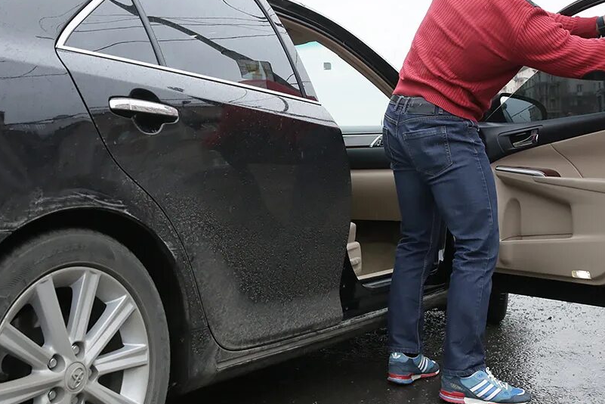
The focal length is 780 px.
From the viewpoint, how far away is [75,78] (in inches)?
69.8

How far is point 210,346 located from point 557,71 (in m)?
1.62

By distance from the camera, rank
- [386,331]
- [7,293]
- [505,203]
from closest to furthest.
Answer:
[7,293] < [505,203] < [386,331]

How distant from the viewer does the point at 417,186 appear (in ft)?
10.2

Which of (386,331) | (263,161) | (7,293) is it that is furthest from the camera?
(386,331)

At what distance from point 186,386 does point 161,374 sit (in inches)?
6.9

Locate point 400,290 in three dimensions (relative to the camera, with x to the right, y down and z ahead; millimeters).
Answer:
(378, 345, 3109)

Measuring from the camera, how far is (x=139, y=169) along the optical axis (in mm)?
1892

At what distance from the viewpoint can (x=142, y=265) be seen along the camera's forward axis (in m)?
1.97

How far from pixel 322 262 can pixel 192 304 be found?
645 millimetres

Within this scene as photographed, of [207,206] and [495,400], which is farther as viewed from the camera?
[495,400]

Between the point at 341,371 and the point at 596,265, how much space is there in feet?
3.55

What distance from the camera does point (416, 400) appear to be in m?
2.96

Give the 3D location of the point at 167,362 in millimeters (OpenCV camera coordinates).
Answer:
(-351, 417, 2011)

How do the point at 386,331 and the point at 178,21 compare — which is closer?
the point at 178,21

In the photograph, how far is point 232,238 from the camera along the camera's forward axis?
220 centimetres

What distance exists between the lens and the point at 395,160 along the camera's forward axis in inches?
123

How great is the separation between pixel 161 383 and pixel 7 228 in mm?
636

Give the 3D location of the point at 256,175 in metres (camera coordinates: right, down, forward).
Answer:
(-0.14, -0.08, 2.28)

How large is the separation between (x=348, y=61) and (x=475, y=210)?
102cm

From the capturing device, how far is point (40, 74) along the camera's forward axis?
1697 millimetres

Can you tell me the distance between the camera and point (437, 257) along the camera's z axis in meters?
3.48

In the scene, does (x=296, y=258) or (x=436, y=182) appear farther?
(x=436, y=182)
